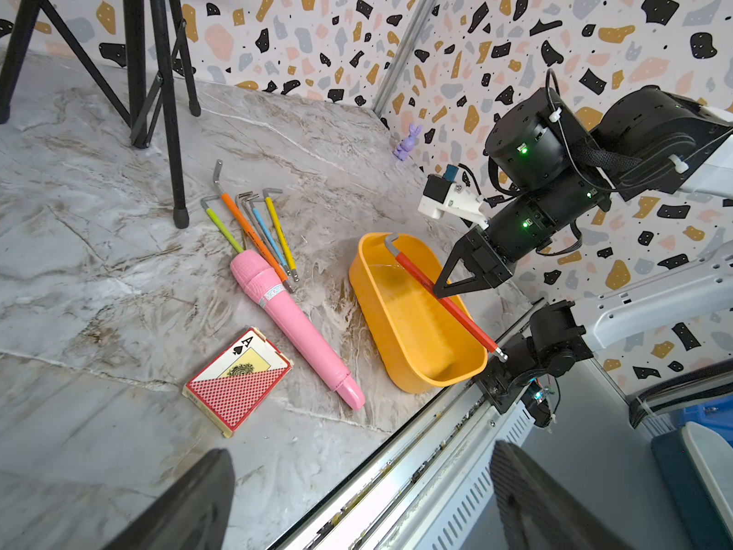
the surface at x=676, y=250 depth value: 0.621 m
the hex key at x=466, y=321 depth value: 0.441 m
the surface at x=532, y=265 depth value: 0.816 m
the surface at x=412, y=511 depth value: 0.346 m
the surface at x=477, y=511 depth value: 0.386 m
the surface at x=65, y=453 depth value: 0.240 m
